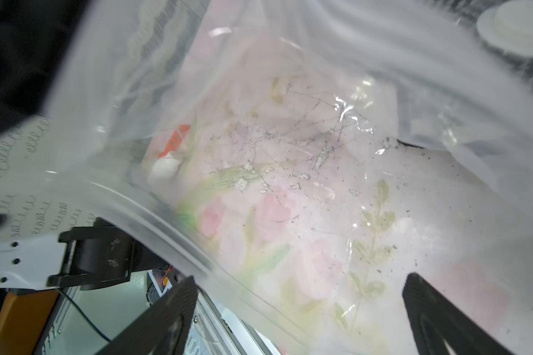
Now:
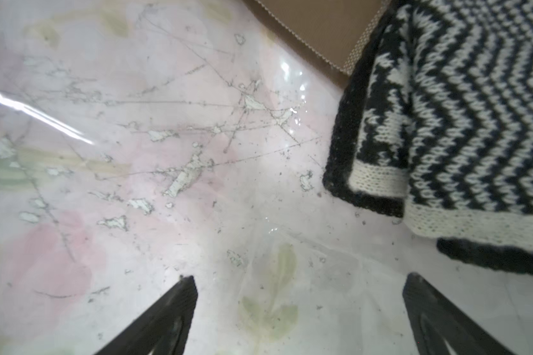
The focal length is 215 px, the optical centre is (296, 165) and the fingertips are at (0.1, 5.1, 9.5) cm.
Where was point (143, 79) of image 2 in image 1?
[294, 119]
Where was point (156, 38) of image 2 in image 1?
[295, 98]
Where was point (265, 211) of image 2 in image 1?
[365, 165]
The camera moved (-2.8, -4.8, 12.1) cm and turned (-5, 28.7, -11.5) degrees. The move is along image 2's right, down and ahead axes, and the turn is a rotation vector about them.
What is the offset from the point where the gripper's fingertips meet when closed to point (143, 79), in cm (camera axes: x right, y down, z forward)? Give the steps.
In image 1: (294, 119)
Lens distortion: small
Corrected for the turn = (294, 119) rotated by (5, -28.7, 11.5) degrees = (189, 80)
Parallax in x = 189 - 143 = 46 px
Pixels from centre = 189 - 296 = -107 px
Depth = (focal length × move right - pixels from centre × move ahead) / parallax = (215 × (-2.8) - (-107) × 12.1) / 46 = (-602 - (-1294.7)) / 46 = 692.7 / 46 = 15.1 cm
Right of the camera ≈ -10.8 cm
Down from the camera ≈ -5.6 cm
Offset = (right, down, depth) - fingertips = (-10.8, -5.6, 15.1) - (0.1, 5.1, 9.5) = (-10.9, -10.7, 5.6) cm
Is that point where the fingertips would close? no
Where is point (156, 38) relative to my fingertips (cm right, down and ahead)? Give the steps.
In image 1: (295, 98)
Lens distortion: small
Corrected for the turn = (295, 98) rotated by (5, -28.7, 11.5) degrees = (195, 56)
Parallax in x = 195 - 156 = 39 px
Pixels from centre = 195 - 296 = -101 px
Depth = (focal length × move right - pixels from centre × move ahead) / parallax = (215 × (-2.8) - (-101) × 12.1) / 39 = (-602 - (-1222.1)) / 39 = 620.1 / 39 = 15.9 cm
Right of the camera ≈ -10.5 cm
Down from the camera ≈ -8.8 cm
Offset = (right, down, depth) - fingertips = (-10.5, -8.8, 15.9) - (0.1, 5.1, 9.5) = (-10.6, -13.9, 6.4) cm
Is that point where the fingertips would close? no
